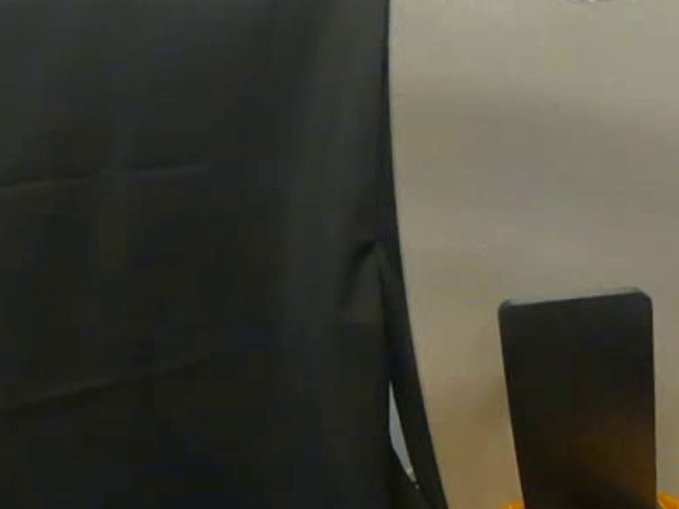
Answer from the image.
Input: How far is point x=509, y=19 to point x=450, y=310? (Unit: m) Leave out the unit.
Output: 0.080
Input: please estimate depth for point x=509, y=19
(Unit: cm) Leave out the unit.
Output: 11.8
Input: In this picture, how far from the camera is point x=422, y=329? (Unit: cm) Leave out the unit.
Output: 13.3
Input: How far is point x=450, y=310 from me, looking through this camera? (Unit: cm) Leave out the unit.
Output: 13.0
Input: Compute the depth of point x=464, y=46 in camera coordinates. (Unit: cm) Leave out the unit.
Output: 12.2
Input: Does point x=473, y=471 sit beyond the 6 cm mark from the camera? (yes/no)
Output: yes
